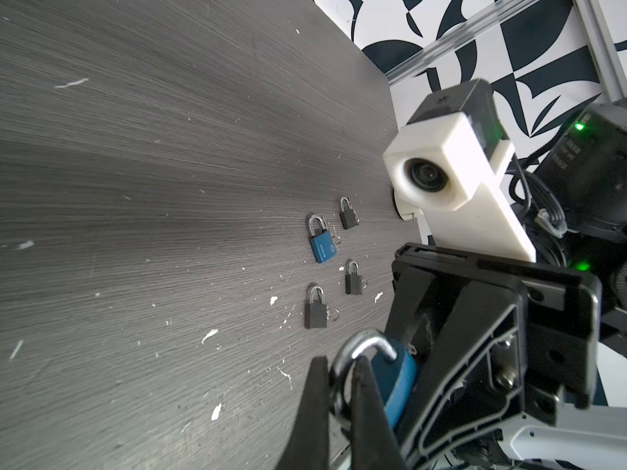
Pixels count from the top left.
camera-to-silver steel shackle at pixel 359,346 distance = 9.2 cm
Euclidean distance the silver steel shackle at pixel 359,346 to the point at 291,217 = 27.2 cm
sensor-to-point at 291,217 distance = 35.4 cm
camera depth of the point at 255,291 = 29.4 cm
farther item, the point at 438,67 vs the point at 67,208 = the point at 438,67
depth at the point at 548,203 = 14.7 cm
